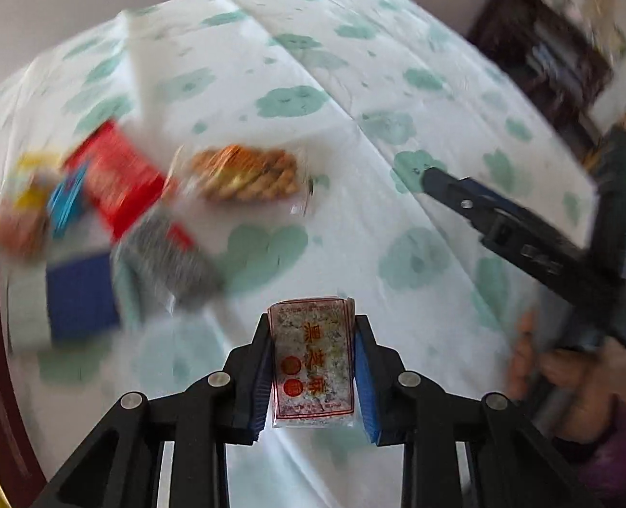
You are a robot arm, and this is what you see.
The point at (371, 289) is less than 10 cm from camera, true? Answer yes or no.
no

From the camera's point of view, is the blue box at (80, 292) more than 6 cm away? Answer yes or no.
yes

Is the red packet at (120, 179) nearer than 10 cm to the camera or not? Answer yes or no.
no

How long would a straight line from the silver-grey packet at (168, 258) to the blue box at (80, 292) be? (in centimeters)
Going straight from the silver-grey packet at (168, 258) to the blue box at (80, 292) covers 6.8 cm.

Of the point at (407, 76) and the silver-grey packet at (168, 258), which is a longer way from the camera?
Between the point at (407, 76) and the silver-grey packet at (168, 258), the more distant from the lens is the point at (407, 76).

